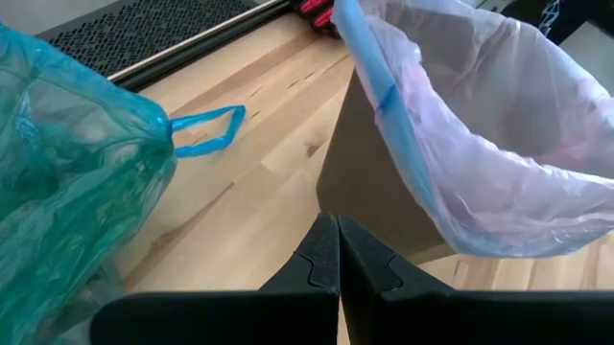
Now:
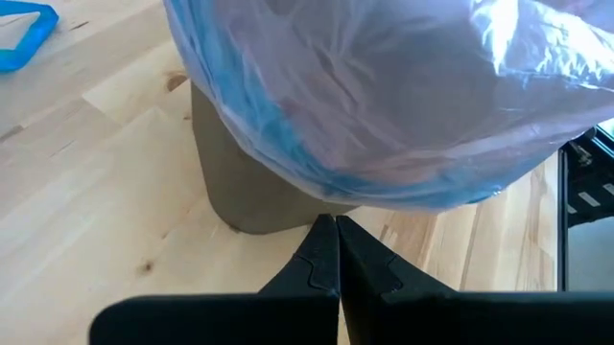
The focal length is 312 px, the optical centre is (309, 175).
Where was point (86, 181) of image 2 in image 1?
[269, 218]
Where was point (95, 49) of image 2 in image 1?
[265, 129]
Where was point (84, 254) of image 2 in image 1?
[272, 263]
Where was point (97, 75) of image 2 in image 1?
[268, 147]
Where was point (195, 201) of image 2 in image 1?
hidden
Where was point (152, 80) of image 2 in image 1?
[298, 150]
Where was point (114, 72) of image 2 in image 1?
[277, 145]
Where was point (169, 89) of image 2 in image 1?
[309, 156]
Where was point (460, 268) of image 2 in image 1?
hidden
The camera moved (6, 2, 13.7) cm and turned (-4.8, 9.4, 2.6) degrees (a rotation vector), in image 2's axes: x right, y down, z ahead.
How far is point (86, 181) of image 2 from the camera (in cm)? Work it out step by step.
In image 1: (269, 218)
Lens distortion: small
Corrected for the turn = (269, 218) rotated by (4.8, -9.4, -2.6) degrees = (217, 196)
Shift in x = 217 - 86 = 131 px
Pixels from centre = 217 - 309 = -92 px
Depth = (focal length × move right - pixels from centre × move ahead) / shift = (312 × 6 - (-92) × 13.7) / 131 = (1872 - (-1260.4)) / 131 = 3132.4 / 131 = 23.9 cm
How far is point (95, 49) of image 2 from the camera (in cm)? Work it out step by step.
In image 1: (265, 129)
Lens distortion: small
Corrected for the turn = (265, 129) rotated by (4.8, -9.4, -2.6) degrees = (207, 103)
Shift in x = 207 - 95 = 112 px
Pixels from centre = 207 - 309 = -102 px
Depth = (focal length × move right - pixels from centre × move ahead) / shift = (312 × 6 - (-102) × 13.7) / 112 = (1872 - (-1397.4)) / 112 = 3269.4 / 112 = 29.2 cm
